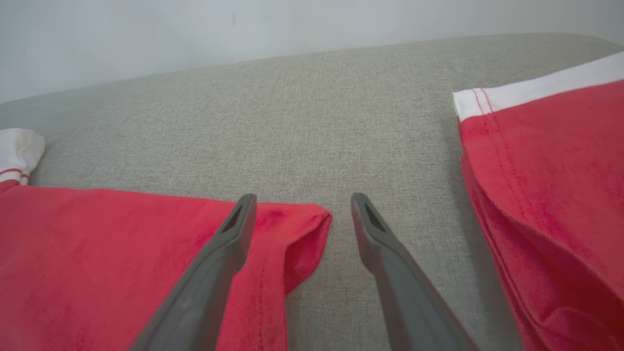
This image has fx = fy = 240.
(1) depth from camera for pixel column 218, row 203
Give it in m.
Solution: 0.163 meters
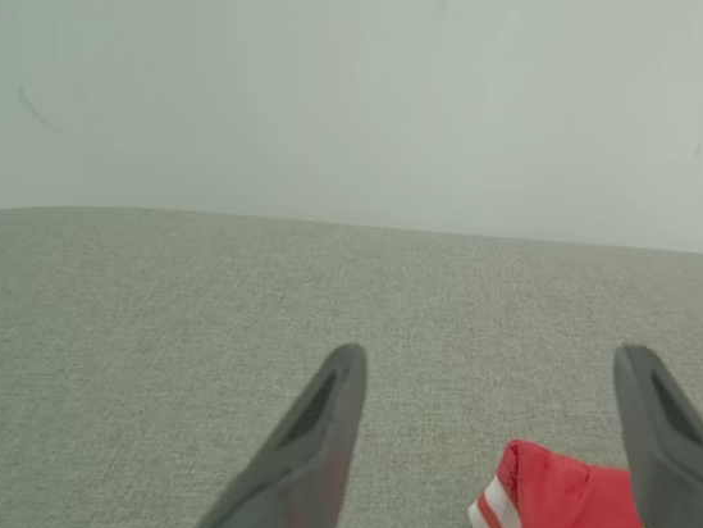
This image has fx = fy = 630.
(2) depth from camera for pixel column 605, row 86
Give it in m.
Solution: 0.485 meters
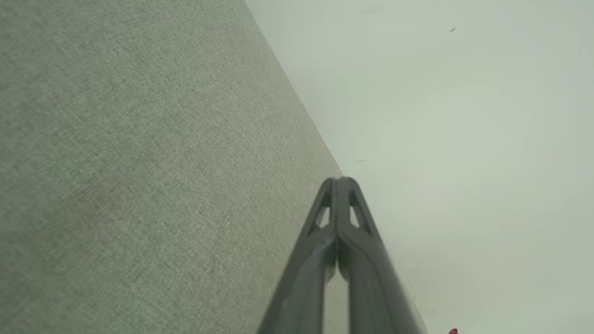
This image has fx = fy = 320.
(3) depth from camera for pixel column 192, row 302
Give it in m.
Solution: 0.175 meters
